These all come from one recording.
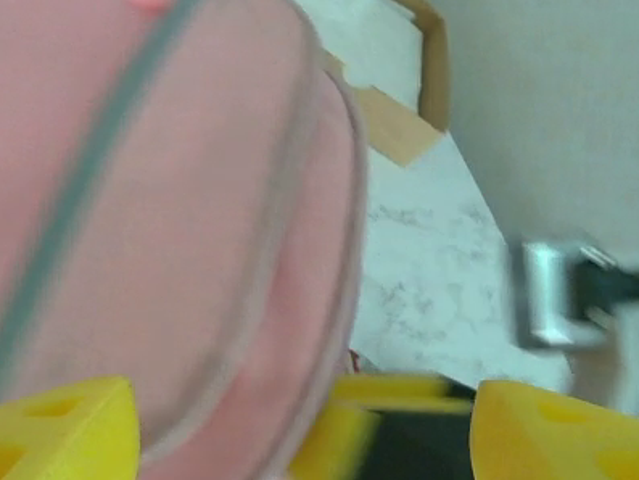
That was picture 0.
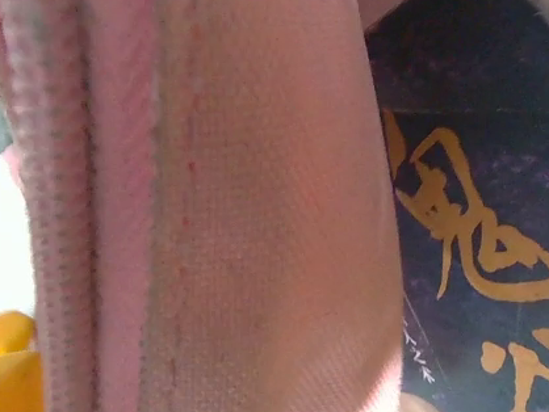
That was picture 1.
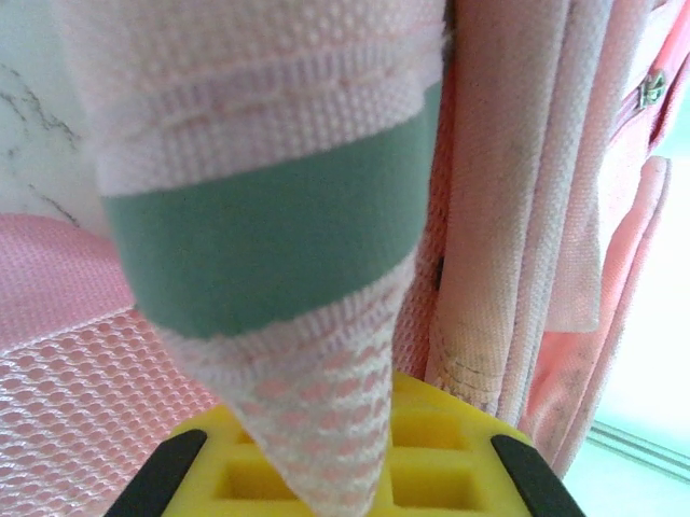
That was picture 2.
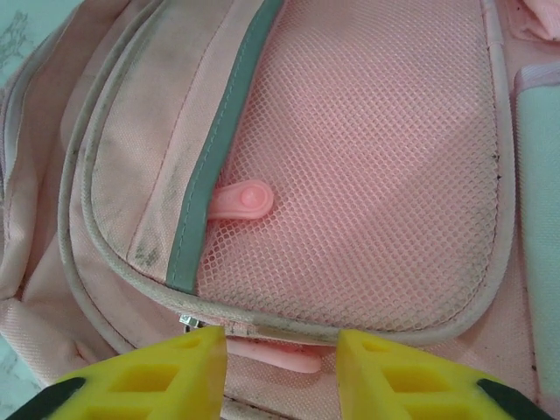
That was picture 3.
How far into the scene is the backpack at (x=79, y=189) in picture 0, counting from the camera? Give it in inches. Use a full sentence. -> The distance from the camera to the backpack at (x=79, y=189) in picture 0 is 7.2 inches.
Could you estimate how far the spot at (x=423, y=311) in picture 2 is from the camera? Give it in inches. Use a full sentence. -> The spot at (x=423, y=311) in picture 2 appears at a camera distance of 4.0 inches.
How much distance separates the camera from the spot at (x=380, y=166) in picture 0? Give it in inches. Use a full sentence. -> The depth of the spot at (x=380, y=166) in picture 0 is 23.8 inches.
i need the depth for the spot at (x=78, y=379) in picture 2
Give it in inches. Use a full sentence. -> The distance between the lens and the spot at (x=78, y=379) in picture 2 is 3.6 inches.
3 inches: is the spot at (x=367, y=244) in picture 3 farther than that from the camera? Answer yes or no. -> yes
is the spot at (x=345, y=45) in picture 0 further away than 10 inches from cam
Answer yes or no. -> yes
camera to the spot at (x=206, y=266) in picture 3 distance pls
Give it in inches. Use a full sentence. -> The distance from the camera to the spot at (x=206, y=266) in picture 3 is 4.7 inches.
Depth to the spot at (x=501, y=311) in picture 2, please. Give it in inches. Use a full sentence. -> Measured from the camera, the spot at (x=501, y=311) in picture 2 is 3.4 inches away.
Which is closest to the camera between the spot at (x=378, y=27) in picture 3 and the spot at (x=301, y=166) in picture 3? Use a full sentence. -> Between the spot at (x=301, y=166) in picture 3 and the spot at (x=378, y=27) in picture 3, the nearer to the camera turns out to be the spot at (x=301, y=166) in picture 3.
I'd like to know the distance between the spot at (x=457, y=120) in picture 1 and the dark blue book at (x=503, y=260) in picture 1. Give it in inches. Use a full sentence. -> From the spot at (x=457, y=120) in picture 1 to the dark blue book at (x=503, y=260) in picture 1 it is 1.2 inches.
